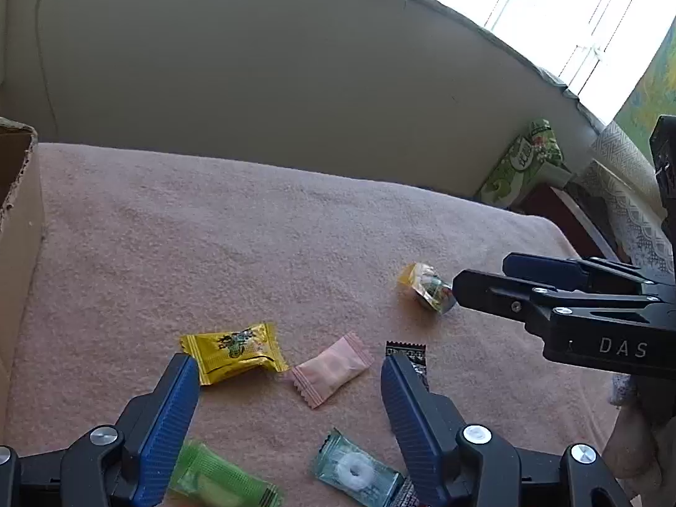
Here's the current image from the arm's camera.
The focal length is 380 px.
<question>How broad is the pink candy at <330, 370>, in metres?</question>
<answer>about 0.020 m</answer>
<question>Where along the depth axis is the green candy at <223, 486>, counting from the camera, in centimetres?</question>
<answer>about 13.2 cm</answer>
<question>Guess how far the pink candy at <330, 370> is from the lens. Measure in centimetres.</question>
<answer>about 18.8 cm</answer>
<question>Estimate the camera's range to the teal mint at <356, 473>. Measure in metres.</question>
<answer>about 0.154 m</answer>
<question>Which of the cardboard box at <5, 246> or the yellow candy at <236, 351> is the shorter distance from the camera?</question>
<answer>the cardboard box</answer>
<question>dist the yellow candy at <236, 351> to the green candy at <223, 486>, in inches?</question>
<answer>about 2.4 in</answer>
